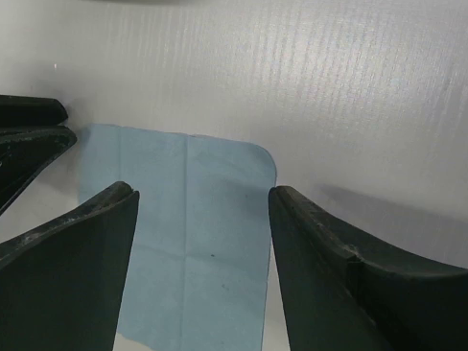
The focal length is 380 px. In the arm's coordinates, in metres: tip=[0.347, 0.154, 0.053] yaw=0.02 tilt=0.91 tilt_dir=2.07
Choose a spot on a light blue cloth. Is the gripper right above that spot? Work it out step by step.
Light blue cloth: at (194, 297)
Spot straight below the gripper: (250, 175)
Error right in the image ≈ -0.033 m
Error up in the image ≈ -0.073 m
Image right, in the arm's axes = (cos(yaw), sin(yaw)) = (cos(0.02), sin(0.02)) = (1.000, 0.020)
Image up, in the arm's axes = (-sin(yaw), cos(yaw)) = (-0.020, 1.000)
Move = error right × image right + error up × image up = -0.033 × (1.000, 0.020) + (-0.073) × (-0.020, 1.000) = (-0.032, -0.074) m
Goal = tip + move = (0.347, 0.154) + (-0.032, -0.074) = (0.315, 0.080) m
Length of the move = √((-0.032)² + (-0.074)²) = 0.081 m
Lined up (within 0.02 m)? 0.081 ≥ 0.02, so no
